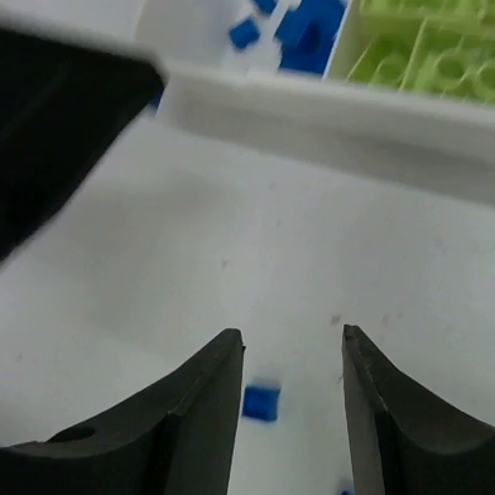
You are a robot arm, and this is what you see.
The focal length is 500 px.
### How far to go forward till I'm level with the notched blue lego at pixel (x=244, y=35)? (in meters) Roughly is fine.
0.19 m

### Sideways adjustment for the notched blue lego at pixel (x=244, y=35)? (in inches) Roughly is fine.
left: 1 in

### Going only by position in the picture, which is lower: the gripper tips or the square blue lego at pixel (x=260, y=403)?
the square blue lego at pixel (x=260, y=403)

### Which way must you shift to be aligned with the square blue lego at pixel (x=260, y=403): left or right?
left

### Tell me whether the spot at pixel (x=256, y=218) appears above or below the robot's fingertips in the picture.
above

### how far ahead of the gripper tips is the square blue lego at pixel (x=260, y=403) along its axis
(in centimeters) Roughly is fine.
3 cm

